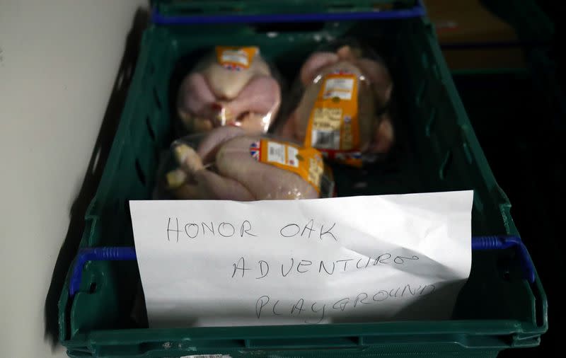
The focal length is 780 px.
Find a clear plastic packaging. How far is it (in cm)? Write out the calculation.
Location: (243, 168)
Edges: (165, 166), (331, 172)
Apparent span = sqrt((331 - 165)**2 + (172 - 166)**2) = 166 px
Actual span ~ 18.6 cm
Distance from the camera = focal length * actual span / apparent span = 780 * 18.6 / 166 = 87.4 cm
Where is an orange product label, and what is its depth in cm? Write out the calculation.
Location: (335, 114)
Edges: (329, 151), (342, 71)
Apparent span = sqrt((342 - 329)**2 + (151 - 71)**2) = 81 px
Actual span ~ 10.4 cm
Distance from the camera = focal length * actual span / apparent span = 780 * 10.4 / 81 = 100.1 cm
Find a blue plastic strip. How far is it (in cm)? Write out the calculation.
Location: (475, 247)
Edges: (76, 261), (525, 250)
Apparent span = sqrt((525 - 76)**2 + (261 - 250)**2) = 449 px
Actual span ~ 41.0 cm
Distance from the camera = focal length * actual span / apparent span = 780 * 41.0 / 449 = 71.2 cm
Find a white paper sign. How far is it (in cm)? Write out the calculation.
Location: (303, 259)
Edges: (139, 264), (470, 253)
Apparent span = sqrt((470 - 139)**2 + (264 - 253)**2) = 331 px
Actual span ~ 31.1 cm
Distance from the camera = focal length * actual span / apparent span = 780 * 31.1 / 331 = 73.3 cm
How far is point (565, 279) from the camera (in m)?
1.075
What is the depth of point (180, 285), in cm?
73.7
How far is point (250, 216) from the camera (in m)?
0.715
